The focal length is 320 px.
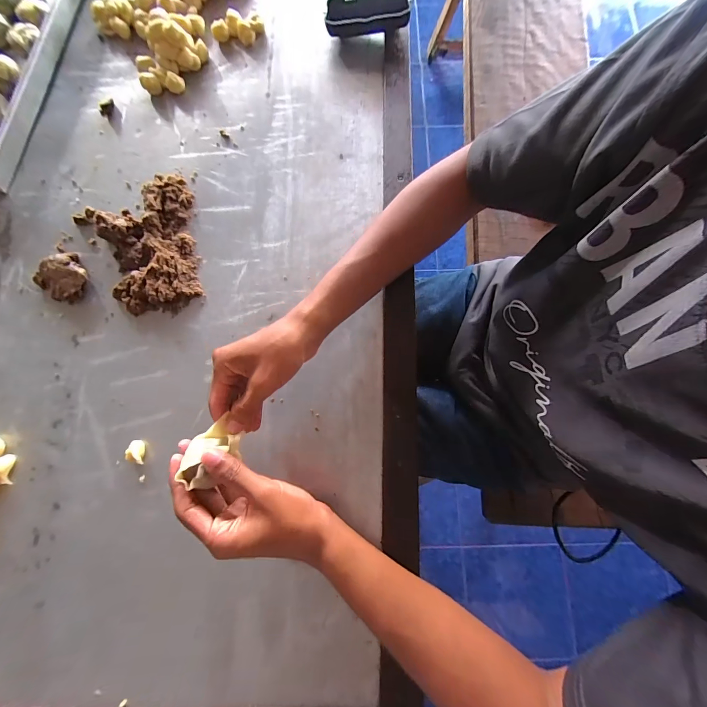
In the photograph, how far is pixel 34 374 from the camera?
0.36 meters

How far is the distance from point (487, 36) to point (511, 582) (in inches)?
57.04

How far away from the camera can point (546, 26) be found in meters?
0.74

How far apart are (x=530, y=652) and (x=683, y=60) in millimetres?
1300

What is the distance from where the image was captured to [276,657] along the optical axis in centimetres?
29.7

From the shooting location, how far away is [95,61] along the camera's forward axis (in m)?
0.43

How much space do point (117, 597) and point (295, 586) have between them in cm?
17.6

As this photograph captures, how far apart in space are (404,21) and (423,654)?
0.68 m

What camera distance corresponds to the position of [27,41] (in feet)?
1.33

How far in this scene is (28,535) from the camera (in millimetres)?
323

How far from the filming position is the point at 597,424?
255 mm

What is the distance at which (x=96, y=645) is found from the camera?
0.31 meters

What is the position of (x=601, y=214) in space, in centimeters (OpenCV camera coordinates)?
(18.2, -10.2, 23.5)

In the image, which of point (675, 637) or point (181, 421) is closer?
point (675, 637)

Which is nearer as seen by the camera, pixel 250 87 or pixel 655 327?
pixel 655 327

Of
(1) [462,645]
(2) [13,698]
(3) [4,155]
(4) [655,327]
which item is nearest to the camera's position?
(4) [655,327]

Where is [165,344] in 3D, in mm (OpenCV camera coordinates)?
(-214, -10, 364)

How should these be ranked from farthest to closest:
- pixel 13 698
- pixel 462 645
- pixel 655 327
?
pixel 13 698, pixel 462 645, pixel 655 327

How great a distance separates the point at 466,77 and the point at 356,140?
22.75 inches

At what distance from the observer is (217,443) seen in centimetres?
27.6

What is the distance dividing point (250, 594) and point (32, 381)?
33.0 centimetres

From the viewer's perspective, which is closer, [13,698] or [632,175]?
[632,175]

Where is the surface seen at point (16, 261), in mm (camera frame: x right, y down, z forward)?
(-395, -108, 376)
